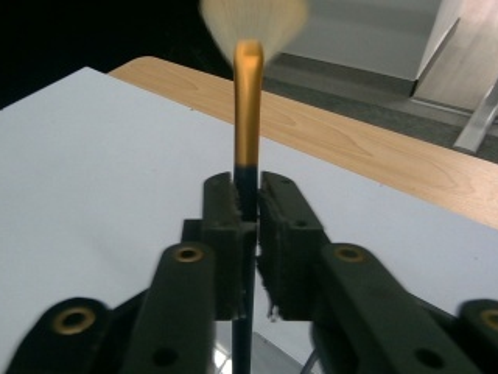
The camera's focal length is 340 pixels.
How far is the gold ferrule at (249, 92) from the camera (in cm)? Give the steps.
Real size ≈ 3.3 cm
Edges: (249, 41), (249, 165)
Size in pixels = 165 − 41 = 124 px
Distance from the camera = focal length × real size ÷ size in pixels = 340 × 3.3 ÷ 124 = 9.0 cm
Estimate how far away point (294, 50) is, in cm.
164.1
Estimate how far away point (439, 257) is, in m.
0.216
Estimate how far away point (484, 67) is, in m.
1.578
